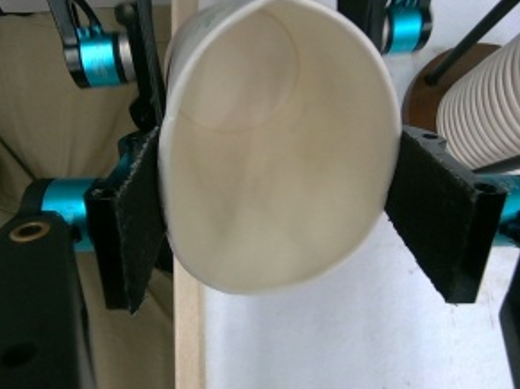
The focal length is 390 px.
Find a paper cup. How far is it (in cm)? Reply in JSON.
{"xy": [281, 127], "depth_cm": 15.0}
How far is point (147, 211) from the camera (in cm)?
8.4
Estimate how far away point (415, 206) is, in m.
0.09
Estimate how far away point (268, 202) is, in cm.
13.0
